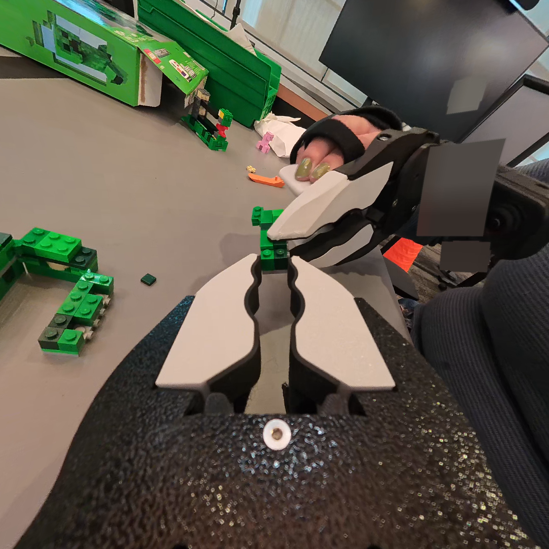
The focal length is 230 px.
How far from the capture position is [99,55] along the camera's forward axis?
1.026 feet

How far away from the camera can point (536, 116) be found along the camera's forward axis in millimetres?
747

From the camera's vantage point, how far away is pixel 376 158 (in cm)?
13.5

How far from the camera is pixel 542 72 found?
297.7cm

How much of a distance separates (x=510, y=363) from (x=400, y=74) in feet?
9.681

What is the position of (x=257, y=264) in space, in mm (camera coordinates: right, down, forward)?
(-9, -5, 117)

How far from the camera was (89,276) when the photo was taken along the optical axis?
14.5 centimetres

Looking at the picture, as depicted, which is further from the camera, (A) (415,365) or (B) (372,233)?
(B) (372,233)

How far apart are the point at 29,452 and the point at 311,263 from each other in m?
0.168

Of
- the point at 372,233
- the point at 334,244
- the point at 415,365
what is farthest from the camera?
the point at 372,233

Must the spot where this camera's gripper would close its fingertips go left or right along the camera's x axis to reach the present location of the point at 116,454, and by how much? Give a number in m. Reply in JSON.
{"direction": "left", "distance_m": 0.034}

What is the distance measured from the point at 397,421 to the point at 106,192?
0.278 meters

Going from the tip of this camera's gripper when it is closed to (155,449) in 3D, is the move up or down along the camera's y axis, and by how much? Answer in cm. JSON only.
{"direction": "down", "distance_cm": 4.5}

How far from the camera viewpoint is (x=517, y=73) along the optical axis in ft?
6.825

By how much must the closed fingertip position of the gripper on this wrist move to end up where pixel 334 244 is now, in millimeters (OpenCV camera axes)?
(42, -12, 18)

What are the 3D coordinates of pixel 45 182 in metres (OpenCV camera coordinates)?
(-0.196, -0.079, 0.197)

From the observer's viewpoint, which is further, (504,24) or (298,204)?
(504,24)

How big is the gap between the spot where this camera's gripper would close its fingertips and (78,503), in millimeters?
120

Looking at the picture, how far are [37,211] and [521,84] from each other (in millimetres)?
1336

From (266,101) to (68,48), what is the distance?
1.137 ft

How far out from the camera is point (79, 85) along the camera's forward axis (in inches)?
12.96

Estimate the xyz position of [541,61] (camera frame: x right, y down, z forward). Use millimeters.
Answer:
(3390, -2700, 2925)

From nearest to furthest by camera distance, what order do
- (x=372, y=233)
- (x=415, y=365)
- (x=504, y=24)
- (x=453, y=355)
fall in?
1. (x=415, y=365)
2. (x=372, y=233)
3. (x=453, y=355)
4. (x=504, y=24)

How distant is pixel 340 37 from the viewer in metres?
2.061

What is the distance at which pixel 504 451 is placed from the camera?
18.1 centimetres

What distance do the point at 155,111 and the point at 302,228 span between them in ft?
1.363

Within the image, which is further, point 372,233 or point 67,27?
point 67,27
